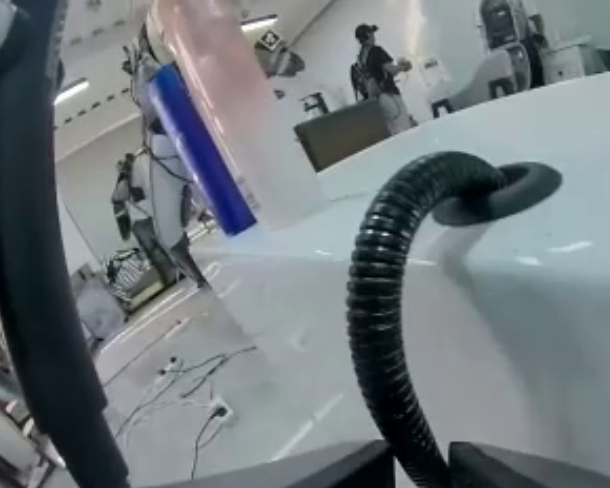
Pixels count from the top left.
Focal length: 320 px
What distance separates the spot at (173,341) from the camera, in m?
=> The depth is 2.412 m.
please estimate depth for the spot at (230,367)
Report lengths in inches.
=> Maybe 59.2 in.
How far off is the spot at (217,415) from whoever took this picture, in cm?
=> I'd say 114.6 cm.
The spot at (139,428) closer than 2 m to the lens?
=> yes
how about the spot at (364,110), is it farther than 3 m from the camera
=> no
